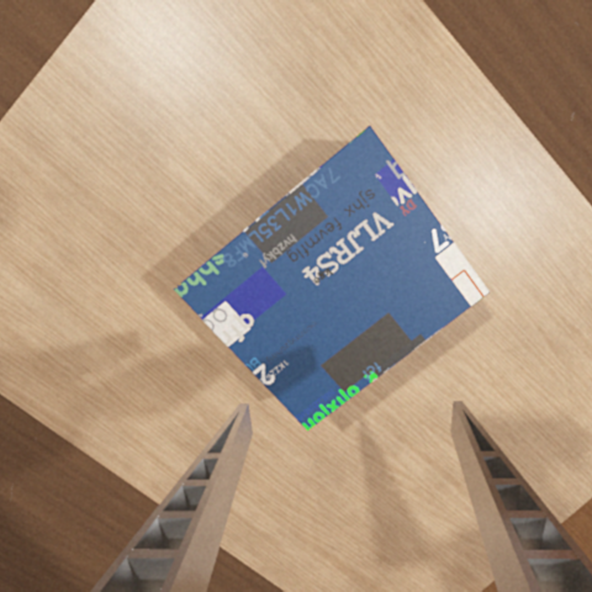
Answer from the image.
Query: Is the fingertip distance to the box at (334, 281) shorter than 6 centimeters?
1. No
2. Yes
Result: 1.
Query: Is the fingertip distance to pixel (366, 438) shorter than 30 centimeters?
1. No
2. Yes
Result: 2.
